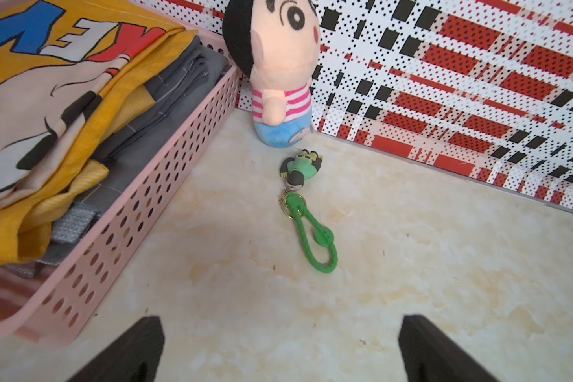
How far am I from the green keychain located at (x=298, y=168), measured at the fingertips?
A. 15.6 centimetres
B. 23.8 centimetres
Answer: B
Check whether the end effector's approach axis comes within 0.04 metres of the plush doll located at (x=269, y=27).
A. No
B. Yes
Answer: A
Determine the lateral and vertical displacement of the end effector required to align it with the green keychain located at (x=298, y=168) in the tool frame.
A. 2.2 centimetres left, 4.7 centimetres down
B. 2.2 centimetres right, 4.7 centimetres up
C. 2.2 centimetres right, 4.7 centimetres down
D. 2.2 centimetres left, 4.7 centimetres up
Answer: C
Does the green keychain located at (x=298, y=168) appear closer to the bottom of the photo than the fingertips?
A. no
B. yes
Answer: A
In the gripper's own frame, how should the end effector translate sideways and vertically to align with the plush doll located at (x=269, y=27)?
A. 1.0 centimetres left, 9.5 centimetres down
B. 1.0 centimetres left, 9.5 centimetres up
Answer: B
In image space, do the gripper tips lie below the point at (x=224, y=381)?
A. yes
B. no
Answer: B
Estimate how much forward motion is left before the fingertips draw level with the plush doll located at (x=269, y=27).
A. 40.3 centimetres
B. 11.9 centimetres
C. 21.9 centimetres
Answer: C
